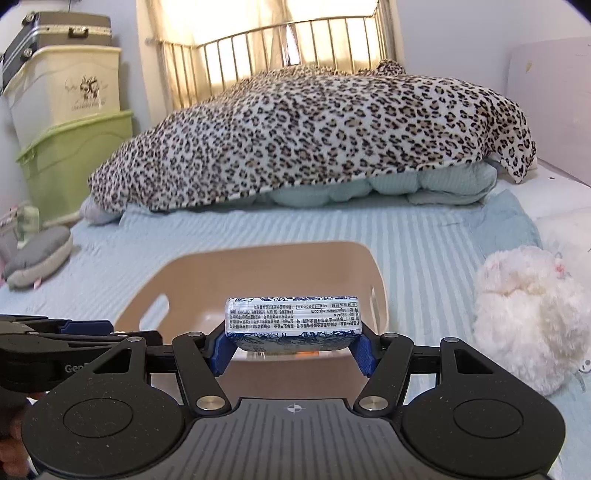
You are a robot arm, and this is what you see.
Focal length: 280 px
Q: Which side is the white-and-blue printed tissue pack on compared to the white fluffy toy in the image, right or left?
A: left
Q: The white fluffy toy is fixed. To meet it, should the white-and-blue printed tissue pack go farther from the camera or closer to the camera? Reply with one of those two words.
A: farther
